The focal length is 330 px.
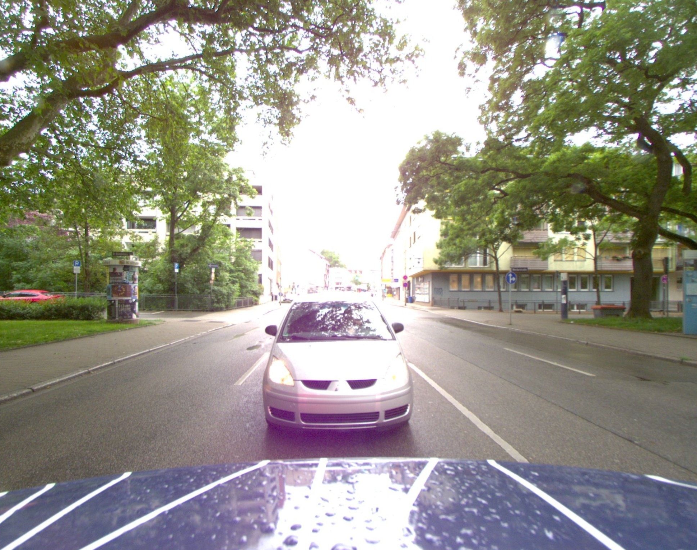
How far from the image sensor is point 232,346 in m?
10.1

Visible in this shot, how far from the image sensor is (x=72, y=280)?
30.1 meters

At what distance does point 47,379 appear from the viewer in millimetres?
5733

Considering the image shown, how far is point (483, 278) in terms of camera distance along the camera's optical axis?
36112mm

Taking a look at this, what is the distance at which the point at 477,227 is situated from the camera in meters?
21.8

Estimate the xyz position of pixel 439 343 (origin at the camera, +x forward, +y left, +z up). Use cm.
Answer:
(1064, -287, -222)

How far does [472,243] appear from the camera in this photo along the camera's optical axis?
2625 cm

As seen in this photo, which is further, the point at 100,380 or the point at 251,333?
the point at 251,333

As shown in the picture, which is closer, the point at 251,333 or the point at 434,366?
the point at 434,366

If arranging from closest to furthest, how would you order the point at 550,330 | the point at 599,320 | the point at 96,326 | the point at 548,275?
1. the point at 96,326
2. the point at 550,330
3. the point at 599,320
4. the point at 548,275

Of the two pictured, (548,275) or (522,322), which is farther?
(548,275)

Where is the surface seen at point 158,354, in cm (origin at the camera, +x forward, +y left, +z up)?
(865, 535, -223)

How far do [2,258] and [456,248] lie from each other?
3395 cm

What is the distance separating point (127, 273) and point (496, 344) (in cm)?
1463

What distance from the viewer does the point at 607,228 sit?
30.8m

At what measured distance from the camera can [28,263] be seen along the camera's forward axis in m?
23.5

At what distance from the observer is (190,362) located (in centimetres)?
766

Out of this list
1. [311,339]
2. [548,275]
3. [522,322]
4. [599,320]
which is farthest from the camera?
[548,275]

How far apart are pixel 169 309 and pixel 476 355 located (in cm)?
2274

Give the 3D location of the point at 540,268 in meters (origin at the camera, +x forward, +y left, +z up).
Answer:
(34.87, -19.24, 0.57)

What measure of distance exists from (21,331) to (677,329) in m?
23.0

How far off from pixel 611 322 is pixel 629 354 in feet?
21.8

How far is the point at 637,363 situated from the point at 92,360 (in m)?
13.4
